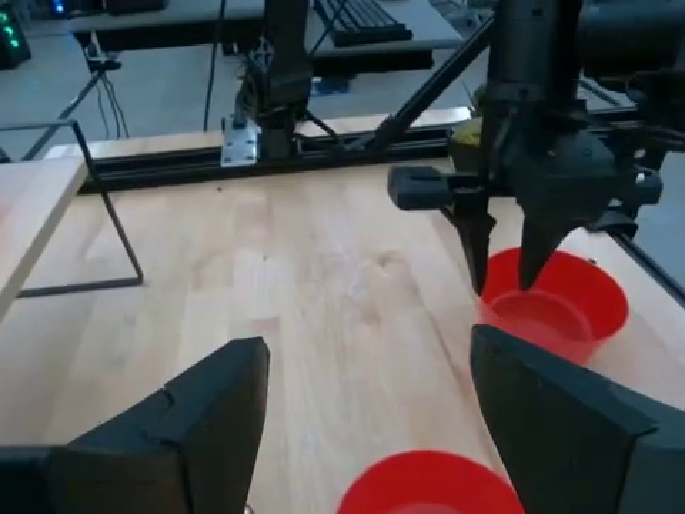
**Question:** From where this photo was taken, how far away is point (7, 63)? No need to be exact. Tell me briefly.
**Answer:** The depth is 387 centimeters.

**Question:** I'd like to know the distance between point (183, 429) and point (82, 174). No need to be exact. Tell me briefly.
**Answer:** About 39 centimeters, straight-line.

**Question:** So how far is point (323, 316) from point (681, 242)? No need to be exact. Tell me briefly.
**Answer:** That's roughly 195 centimeters.

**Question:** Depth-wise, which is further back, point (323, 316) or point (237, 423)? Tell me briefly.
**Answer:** point (323, 316)

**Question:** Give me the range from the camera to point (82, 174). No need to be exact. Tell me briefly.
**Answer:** About 38 centimeters from the camera.

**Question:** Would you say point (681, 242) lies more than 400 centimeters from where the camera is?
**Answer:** Nope.

